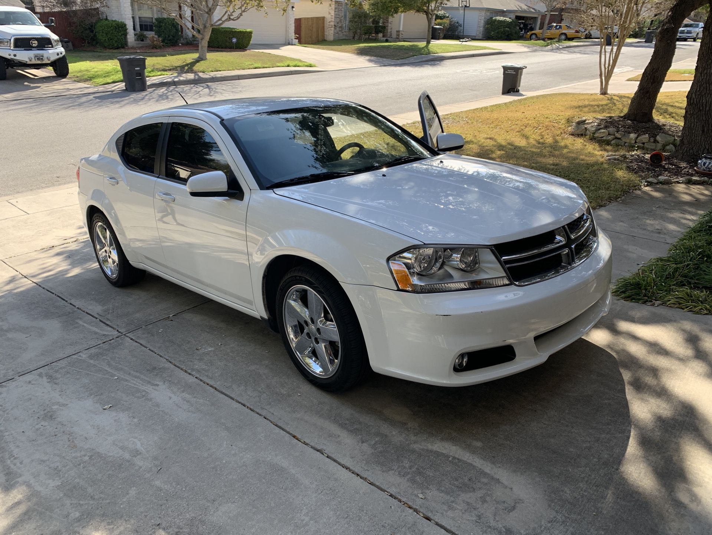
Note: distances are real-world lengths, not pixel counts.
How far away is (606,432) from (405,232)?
5.20 feet

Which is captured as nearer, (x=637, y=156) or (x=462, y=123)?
(x=637, y=156)

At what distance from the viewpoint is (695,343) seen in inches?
171

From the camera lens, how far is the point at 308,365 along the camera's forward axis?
397 centimetres

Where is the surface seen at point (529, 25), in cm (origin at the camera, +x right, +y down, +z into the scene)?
(1677, -2344, 5993)

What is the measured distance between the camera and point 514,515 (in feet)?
9.47

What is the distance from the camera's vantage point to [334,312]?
354cm

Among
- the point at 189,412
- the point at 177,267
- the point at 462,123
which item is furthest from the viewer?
the point at 462,123

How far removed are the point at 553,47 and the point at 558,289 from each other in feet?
144

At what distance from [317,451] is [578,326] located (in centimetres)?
171

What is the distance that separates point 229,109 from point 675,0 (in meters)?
10.6

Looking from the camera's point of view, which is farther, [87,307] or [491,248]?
[87,307]

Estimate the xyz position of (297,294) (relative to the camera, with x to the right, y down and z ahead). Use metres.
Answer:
(-0.37, 0.17, 3.88)

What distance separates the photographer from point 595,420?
357 centimetres

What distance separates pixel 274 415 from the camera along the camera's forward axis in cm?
371

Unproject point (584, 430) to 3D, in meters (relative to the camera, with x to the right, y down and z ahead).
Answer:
(1.28, 0.92, 3.48)

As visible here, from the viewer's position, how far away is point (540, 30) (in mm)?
57934

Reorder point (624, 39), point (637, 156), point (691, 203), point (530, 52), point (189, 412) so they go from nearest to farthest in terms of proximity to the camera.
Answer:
point (189, 412) < point (691, 203) < point (637, 156) < point (624, 39) < point (530, 52)

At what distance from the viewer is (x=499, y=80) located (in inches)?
921

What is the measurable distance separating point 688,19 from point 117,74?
66032 millimetres

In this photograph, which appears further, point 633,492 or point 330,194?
point 330,194

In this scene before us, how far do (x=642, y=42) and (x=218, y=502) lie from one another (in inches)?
2313

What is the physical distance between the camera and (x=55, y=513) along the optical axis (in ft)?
9.73
